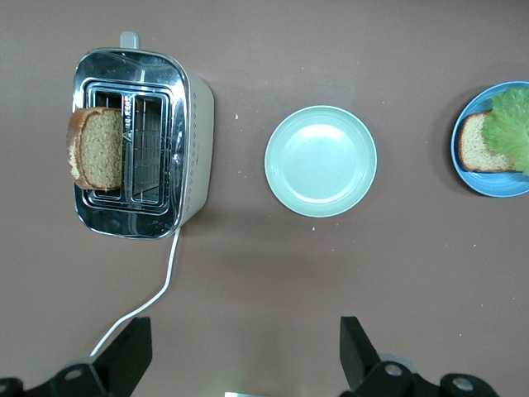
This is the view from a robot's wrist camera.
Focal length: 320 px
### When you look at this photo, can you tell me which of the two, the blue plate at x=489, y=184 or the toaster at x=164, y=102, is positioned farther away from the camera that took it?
the blue plate

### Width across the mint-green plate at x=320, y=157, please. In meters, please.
0.198 meters

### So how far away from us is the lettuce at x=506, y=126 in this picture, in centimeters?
52.8 centimeters

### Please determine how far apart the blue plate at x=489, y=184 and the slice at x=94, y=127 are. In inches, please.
25.4 inches

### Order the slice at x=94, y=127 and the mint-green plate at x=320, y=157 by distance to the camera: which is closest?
the slice

